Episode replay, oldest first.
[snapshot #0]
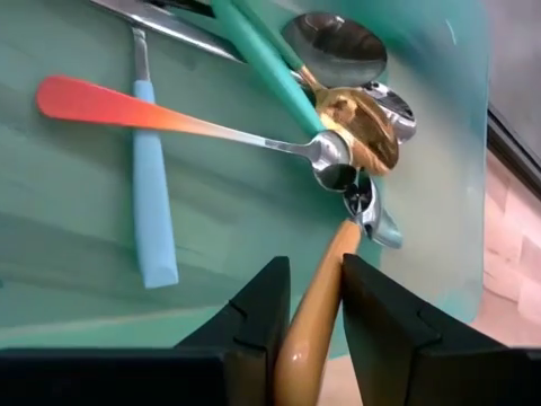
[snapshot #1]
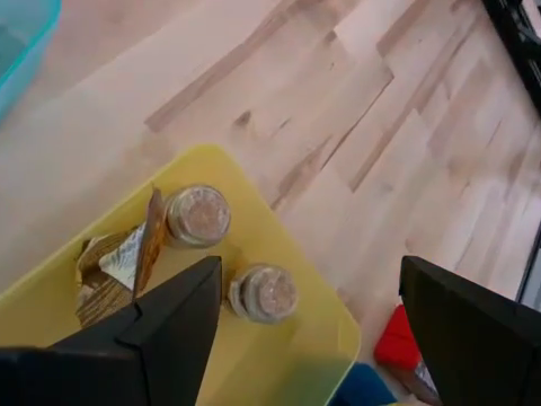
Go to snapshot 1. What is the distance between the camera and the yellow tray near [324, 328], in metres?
approx. 0.280 meters
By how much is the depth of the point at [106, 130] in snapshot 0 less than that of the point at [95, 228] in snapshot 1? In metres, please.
0.090 meters
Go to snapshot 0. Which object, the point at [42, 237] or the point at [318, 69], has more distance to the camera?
the point at [318, 69]
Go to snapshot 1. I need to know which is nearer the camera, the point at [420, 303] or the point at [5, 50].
the point at [420, 303]
